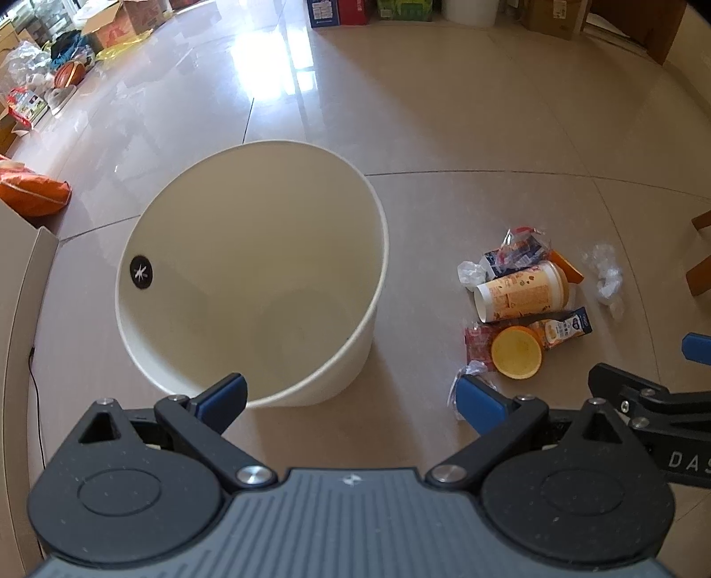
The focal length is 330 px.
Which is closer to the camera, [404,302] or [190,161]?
[404,302]

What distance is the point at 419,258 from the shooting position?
0.520m

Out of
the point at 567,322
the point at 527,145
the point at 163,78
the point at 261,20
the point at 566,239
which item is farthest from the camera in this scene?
the point at 261,20

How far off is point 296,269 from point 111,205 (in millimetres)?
587

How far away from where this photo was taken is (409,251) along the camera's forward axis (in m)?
0.526

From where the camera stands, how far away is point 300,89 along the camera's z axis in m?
0.734

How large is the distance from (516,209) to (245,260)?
0.478 metres

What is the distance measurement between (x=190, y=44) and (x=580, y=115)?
1.528 meters

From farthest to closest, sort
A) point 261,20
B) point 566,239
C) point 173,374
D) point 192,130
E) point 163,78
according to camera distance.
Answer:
point 261,20, point 163,78, point 192,130, point 566,239, point 173,374

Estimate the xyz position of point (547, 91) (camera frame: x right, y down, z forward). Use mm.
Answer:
(573, -605, 706)

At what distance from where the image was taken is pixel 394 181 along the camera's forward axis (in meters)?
0.585

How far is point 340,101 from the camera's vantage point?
0.696 meters

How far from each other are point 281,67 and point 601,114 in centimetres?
98.4

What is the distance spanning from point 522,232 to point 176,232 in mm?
487

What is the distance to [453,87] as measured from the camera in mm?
704

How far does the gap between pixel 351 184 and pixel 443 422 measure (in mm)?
334

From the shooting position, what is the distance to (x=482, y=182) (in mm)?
575

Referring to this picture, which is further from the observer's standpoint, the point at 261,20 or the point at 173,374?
the point at 261,20

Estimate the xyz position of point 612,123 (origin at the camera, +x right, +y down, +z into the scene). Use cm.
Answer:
(78.2, -52.3, 65.8)

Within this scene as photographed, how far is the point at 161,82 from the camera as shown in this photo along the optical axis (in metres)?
0.879

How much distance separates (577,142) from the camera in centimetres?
62.0

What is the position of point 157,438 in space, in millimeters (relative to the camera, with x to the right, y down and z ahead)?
(-61, 44, 85)

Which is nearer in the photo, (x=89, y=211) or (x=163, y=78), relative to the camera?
(x=89, y=211)
